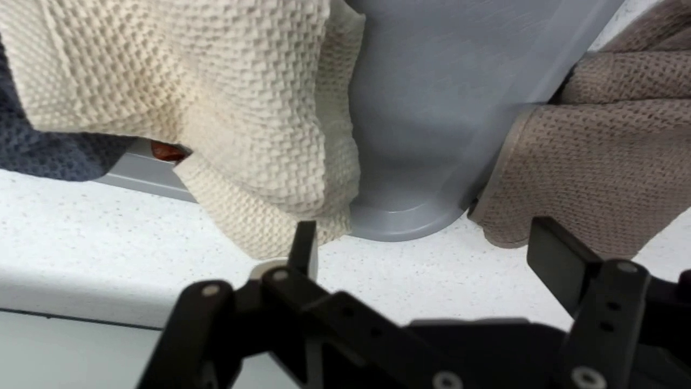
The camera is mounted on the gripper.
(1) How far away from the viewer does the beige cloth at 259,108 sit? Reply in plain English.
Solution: From where the picture was taken, the beige cloth at 259,108 is about 0.164 m away.
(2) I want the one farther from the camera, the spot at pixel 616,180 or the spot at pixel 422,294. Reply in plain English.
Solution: Out of the spot at pixel 616,180 and the spot at pixel 422,294, the one further from the camera is the spot at pixel 422,294.
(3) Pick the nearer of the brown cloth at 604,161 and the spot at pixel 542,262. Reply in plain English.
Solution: In the comparison between the brown cloth at 604,161 and the spot at pixel 542,262, the closer to the camera is the spot at pixel 542,262.
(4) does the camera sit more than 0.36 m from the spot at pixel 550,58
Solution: No
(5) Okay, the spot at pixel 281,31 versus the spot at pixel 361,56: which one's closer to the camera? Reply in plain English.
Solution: From the camera's viewpoint, the closer of the spot at pixel 281,31 and the spot at pixel 361,56 is the spot at pixel 281,31.
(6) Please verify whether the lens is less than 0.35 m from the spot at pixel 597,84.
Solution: Yes
